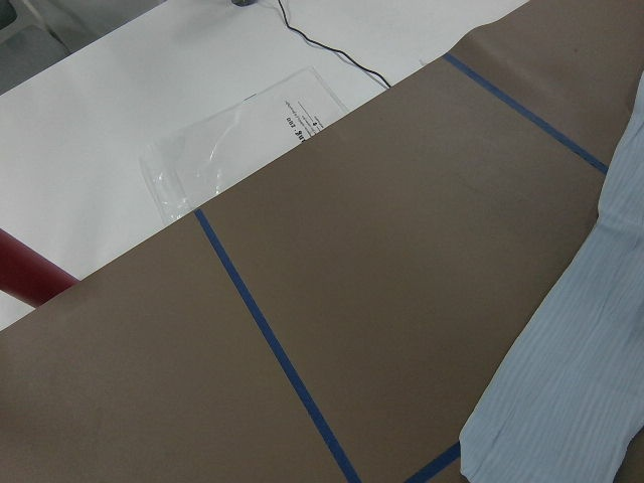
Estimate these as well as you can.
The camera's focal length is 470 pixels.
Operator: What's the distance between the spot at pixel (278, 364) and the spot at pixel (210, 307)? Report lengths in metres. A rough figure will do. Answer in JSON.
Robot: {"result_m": 0.11}
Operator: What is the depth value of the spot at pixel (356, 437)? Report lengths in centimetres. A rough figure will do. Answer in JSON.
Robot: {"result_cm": 43}
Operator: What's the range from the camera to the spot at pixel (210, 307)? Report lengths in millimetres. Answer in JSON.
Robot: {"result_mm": 523}
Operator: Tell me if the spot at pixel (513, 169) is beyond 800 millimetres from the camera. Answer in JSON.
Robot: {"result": false}
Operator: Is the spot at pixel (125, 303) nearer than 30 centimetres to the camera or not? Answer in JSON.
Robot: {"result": false}
